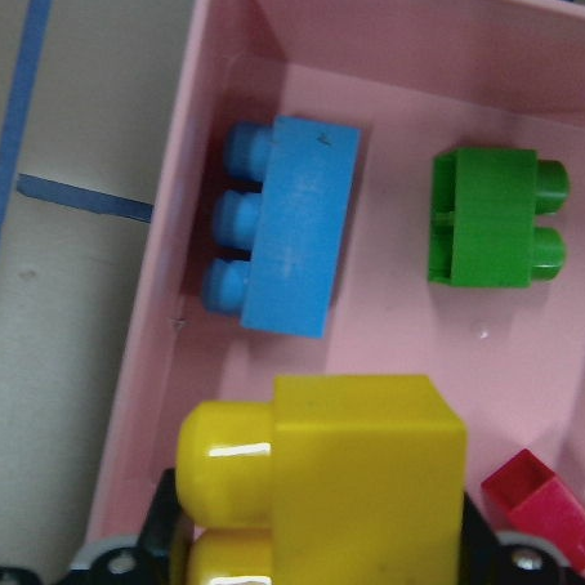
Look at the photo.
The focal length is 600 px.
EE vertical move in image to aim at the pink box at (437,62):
up
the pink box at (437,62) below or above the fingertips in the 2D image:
above
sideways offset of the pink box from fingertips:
57 millimeters to the right
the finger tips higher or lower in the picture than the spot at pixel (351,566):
higher
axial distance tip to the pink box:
103 millimeters
